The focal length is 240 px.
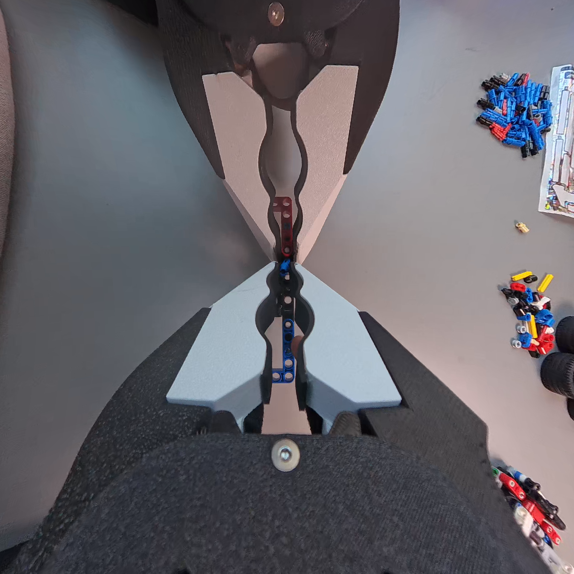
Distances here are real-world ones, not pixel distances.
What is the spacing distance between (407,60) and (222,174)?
0.231 m

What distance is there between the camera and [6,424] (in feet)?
0.474

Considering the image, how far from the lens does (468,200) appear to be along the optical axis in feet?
0.771

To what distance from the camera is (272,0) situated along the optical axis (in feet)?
0.277

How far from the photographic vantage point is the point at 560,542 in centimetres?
25.5

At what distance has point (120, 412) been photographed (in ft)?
0.199

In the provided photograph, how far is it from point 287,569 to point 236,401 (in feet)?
0.113

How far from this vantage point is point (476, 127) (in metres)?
0.239

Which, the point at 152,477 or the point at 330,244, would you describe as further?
the point at 330,244

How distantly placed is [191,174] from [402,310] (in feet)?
0.670

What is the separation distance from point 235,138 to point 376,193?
14.3 cm

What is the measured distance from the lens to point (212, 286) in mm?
176

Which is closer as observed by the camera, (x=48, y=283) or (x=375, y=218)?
(x=48, y=283)

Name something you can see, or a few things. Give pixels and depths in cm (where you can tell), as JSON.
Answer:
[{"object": "blue pin", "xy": [284, 268]}, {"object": "sticker sheet", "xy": [559, 146], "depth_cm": 25.9}, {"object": "small assembly", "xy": [287, 326], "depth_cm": 15.3}]

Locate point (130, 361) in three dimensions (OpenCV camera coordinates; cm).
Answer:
(-10.5, 5.0, 16.2)

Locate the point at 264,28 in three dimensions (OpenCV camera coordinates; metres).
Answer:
(-0.008, -0.096, 0.089)

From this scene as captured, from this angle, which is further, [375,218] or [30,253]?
[375,218]

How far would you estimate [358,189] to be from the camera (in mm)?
206
